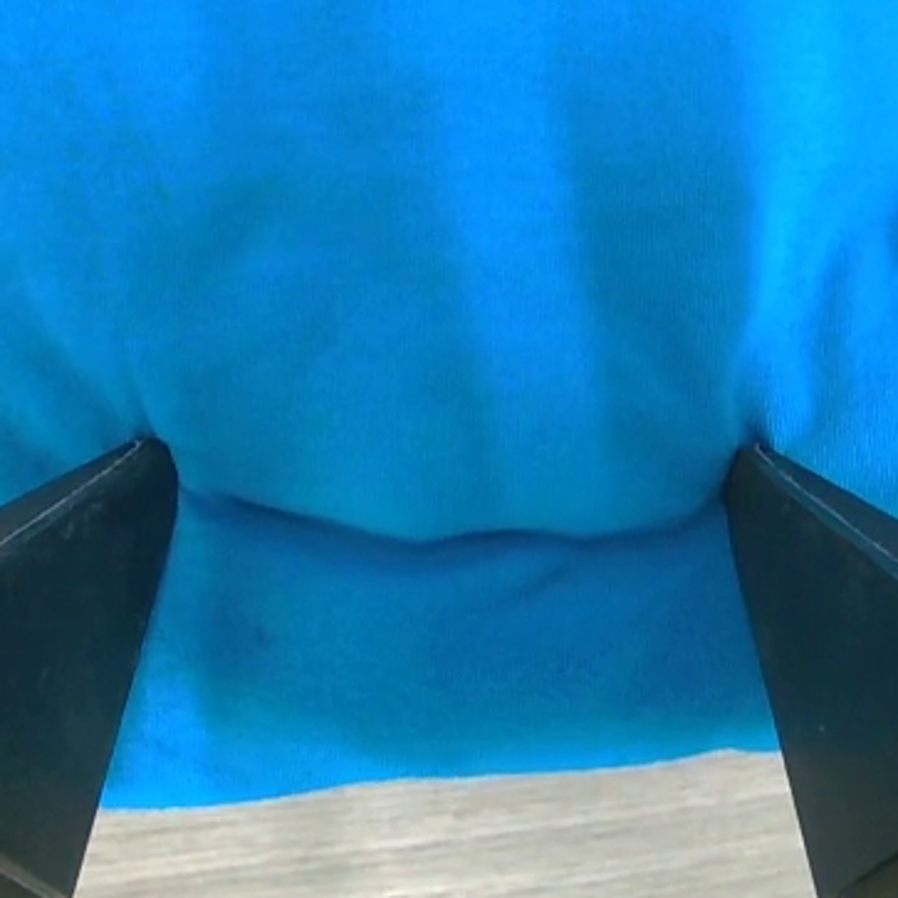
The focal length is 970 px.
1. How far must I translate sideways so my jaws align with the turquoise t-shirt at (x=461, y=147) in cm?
0.3 centimetres right.
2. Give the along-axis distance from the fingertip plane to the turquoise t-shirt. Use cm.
3.0 centimetres.
